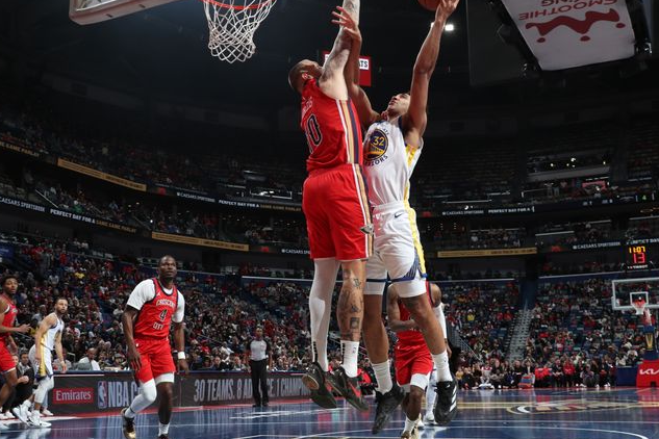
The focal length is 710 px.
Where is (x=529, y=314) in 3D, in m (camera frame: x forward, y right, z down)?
(35.36, 10.07, 4.80)

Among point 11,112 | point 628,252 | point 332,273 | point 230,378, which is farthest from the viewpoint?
point 11,112

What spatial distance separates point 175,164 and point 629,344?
927 inches

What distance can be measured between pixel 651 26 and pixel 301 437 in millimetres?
8621

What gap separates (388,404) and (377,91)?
36382mm

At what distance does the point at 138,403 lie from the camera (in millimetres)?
8043

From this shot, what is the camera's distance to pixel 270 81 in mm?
39293

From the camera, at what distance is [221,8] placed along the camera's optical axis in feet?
48.9

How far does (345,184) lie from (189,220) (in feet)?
110

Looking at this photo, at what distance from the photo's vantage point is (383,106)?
144ft

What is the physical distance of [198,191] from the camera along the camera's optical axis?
117 feet

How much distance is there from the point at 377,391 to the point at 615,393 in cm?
1483

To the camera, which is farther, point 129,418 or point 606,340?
point 606,340

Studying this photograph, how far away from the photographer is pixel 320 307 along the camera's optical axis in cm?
493

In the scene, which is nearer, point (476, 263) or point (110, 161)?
point (110, 161)

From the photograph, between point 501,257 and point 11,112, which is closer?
point 11,112

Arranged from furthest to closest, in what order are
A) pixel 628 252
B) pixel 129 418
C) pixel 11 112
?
1. pixel 11 112
2. pixel 628 252
3. pixel 129 418

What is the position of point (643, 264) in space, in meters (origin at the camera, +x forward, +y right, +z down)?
(25.83, 11.64, 1.68)

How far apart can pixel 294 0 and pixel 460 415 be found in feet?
78.2

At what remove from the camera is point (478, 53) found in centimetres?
1255

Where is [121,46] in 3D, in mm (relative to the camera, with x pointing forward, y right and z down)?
(34343, -10023, -8353)

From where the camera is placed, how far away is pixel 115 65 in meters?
36.0

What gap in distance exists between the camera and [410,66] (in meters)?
39.0
